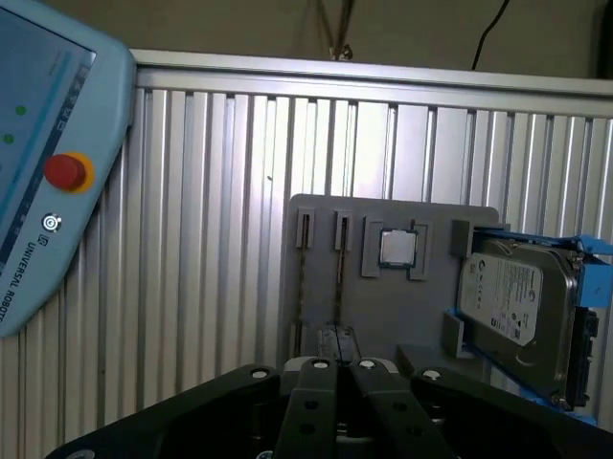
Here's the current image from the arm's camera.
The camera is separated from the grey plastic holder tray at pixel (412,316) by 37.6 centimeters.
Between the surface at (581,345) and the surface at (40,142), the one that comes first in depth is the surface at (581,345).
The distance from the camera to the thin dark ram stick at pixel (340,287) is 36.9 centimeters.
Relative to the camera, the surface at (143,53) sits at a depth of 36.0 centimeters.
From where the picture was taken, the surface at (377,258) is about 36.3 centimeters away.
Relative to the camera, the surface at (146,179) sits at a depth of 37.5 centimeters.
